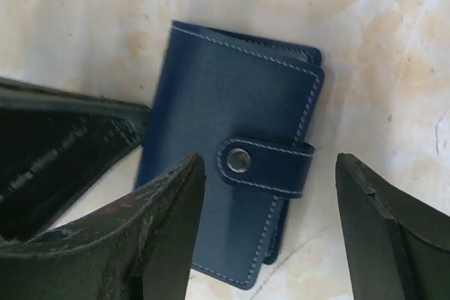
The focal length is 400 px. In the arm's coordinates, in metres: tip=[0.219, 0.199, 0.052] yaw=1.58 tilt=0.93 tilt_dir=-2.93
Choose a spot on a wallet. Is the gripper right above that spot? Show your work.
Wallet: pixel (240, 80)
Where the gripper would land: (282, 155)
Gap right in the image ≈ -0.019 m
Gap up in the image ≈ 0.032 m
Image right, in the arm's axes = (cos(yaw), sin(yaw)) = (cos(1.58), sin(1.58)) = (-0.009, 1.000)
Image up, in the arm's axes = (-sin(yaw), cos(yaw)) = (-1.000, -0.009)
Move = gap right × image right + gap up × image up = -0.019 × (-0.009, 1.000) + 0.032 × (-1.000, -0.009) = (-0.032, -0.019) m
New position = tip + move = (0.219, 0.199) + (-0.032, -0.019) = (0.187, 0.180) m
Length of the move = √((-0.032)² + (-0.019)²) = 0.037 m
Lined up (within 0.02 m)? 0.037 ≥ 0.02, so no
